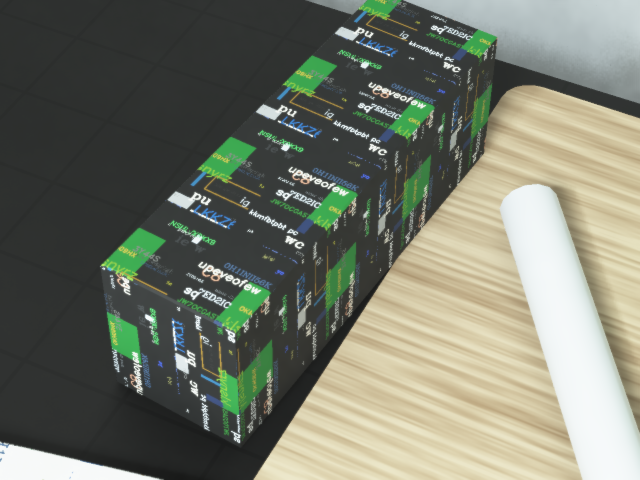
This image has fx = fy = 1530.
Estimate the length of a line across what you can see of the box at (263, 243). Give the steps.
Physical span ≈ 20.3 cm
Opposite edges: (140, 393), (449, 19)
Span in pixels = √((449 − 140)² + (393 − 19)²) = 485 px
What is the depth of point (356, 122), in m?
0.600
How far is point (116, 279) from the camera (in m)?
0.547
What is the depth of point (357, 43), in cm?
63.3
